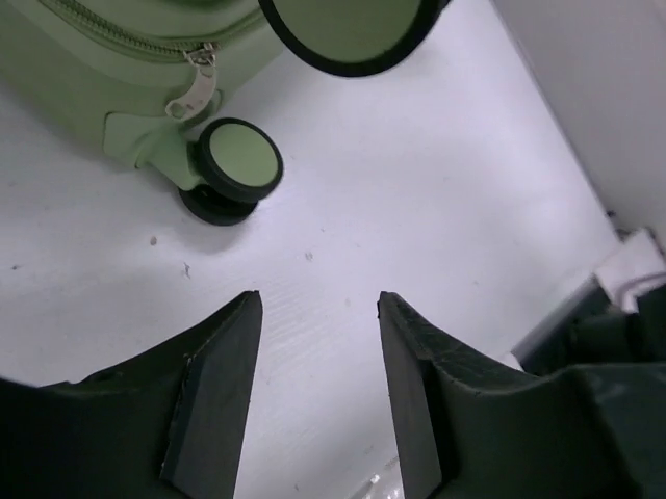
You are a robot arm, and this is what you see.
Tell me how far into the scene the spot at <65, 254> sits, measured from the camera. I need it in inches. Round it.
Depth: 9 inches.
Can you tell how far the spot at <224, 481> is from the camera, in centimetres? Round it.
Estimated at 10 centimetres.
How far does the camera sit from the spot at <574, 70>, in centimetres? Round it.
About 63 centimetres from the camera.
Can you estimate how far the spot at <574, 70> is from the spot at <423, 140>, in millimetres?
Around 395 millimetres.
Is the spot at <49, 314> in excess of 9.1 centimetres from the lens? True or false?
true
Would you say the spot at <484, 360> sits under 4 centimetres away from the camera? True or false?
false
